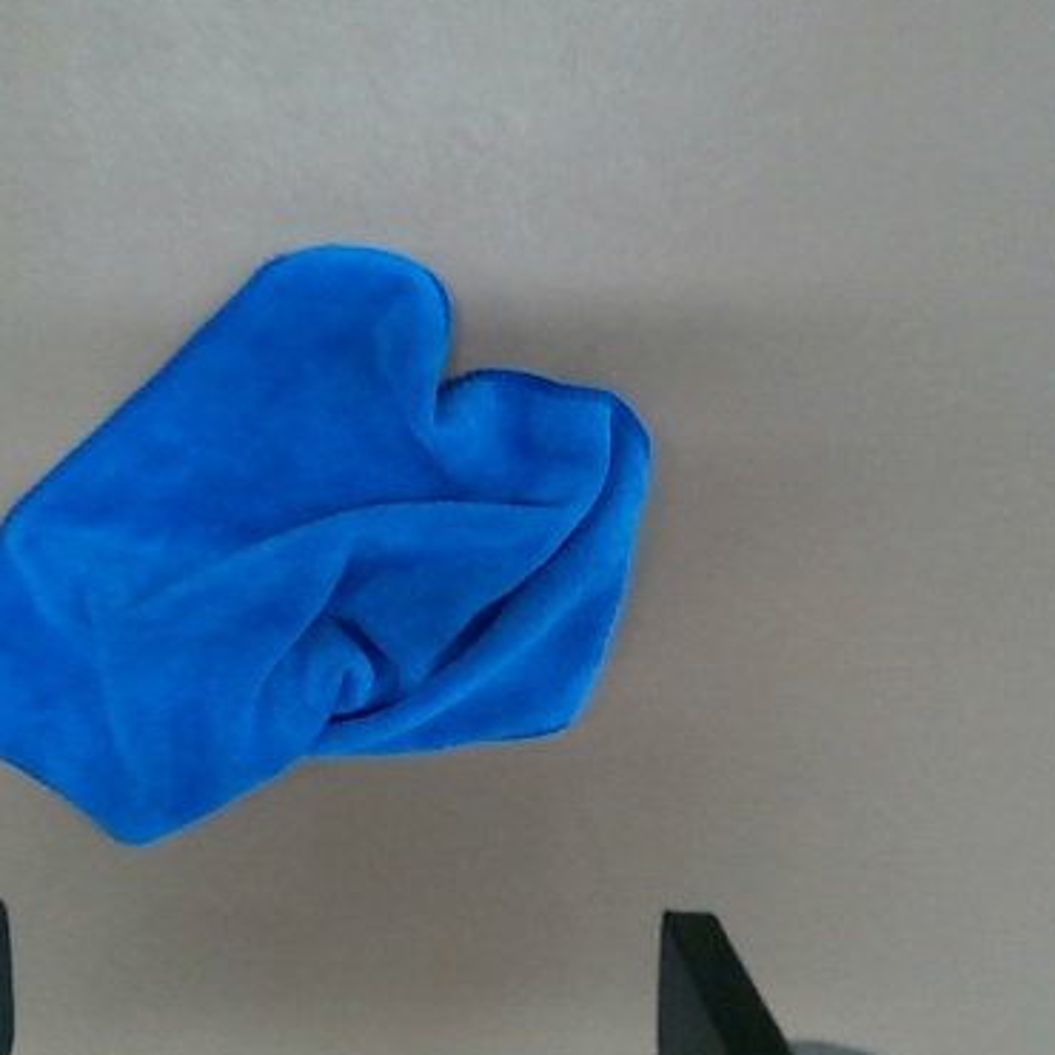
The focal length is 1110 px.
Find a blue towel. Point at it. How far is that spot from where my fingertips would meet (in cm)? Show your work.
Where the fingertips would meet: pixel (345, 933), depth ≈ 16.4 cm
Blue towel: pixel (317, 548), depth ≈ 41.2 cm
Forward = object depth - fingertip depth = 41.2 - 16.4 = 24.8 cm
Right of the fingertips ≈ -2.6 cm
Down from the fingertips ≈ -5.3 cm
Total distance = √(forward² + right² + down²) = √(24.8² + (-2.6)² + (-5.3)²) = 25.5 cm
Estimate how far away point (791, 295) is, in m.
0.404
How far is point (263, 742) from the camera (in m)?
0.437
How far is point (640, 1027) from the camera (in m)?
0.498
